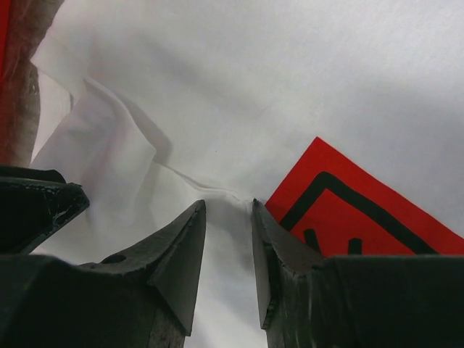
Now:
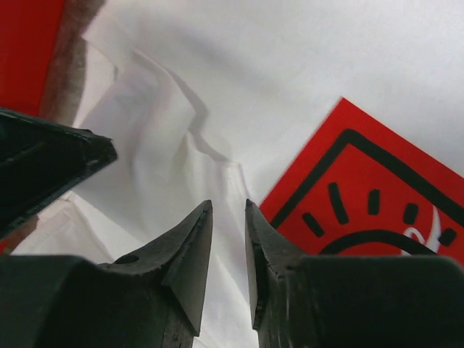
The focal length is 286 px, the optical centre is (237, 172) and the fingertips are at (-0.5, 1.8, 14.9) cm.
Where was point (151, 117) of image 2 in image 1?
[109, 155]
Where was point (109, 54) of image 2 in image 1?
[61, 80]
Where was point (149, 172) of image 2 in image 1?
[109, 217]
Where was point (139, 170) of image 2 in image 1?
[97, 215]
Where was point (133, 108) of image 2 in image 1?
[89, 143]
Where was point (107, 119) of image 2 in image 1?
[62, 156]
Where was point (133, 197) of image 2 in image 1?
[94, 242]
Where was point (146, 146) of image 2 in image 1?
[104, 189]
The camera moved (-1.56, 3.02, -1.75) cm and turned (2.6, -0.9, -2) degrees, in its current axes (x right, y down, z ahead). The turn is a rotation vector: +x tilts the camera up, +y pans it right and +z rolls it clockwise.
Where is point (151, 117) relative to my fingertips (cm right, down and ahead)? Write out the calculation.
Same point in image 1: (109, 155)
Lens distortion: small
With the camera's turn undone = (109, 155) rotated by (-2.6, 0.9, 2) degrees = (115, 164)
Disparity in y = 164 − 117 = 47 px
Pixels from centre = 164 − 172 = -8 px
Depth = (focal length × move down − pixels from centre × move ahead) / disparity = (286 × 3.02 − (-8) × (-1.75)) / 47 = (863.72 − 14) / 47 = 849.72 / 47 = 18.1 cm
Right of the camera = (x − centre x) × depth / focal length = (151 − 237) × 18.1 / 286 = -5.4 cm
Down from the camera = (y − centre y) × depth / focal length = (117 − 172) × 18.1 / 286 = -3.5 cm
From the fingertips = (right, down, depth) − fingertips = (-5.4, -3.5, 18.1) − (-0.5, 1.8, 14.9) = (-4.9, -5.3, 3.2) cm
Between the fingers? no
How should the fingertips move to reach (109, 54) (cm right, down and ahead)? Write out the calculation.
Same point in image 1: (61, 80)
Lens distortion: small
With the camera's turn undone = (61, 80) rotated by (-2.6, 0.9, 2) degrees = (72, 89)
Disparity in x = 72 − 109 = -37 px
Pixels from centre = 72 − 237 = -165 px
Depth = (focal length × move right − pixels from centre × move ahead) / disparity = (286 × (-1.56) − (-165) × (-1.75)) / (-37) = (-446.16 − 288.75) / (-37) = -734.91 / (-37) = 19.9 cm
Right of the camera ≈ -9.1 cm
Down from the camera ≈ -8.4 cm
From the fingertips = (right, down, depth) − fingertips = (-9.1, -8.4, 19.9) − (-0.5, 1.8, 14.9) = (-8.6, -10.2, 5.0) cm
Between the fingers? no
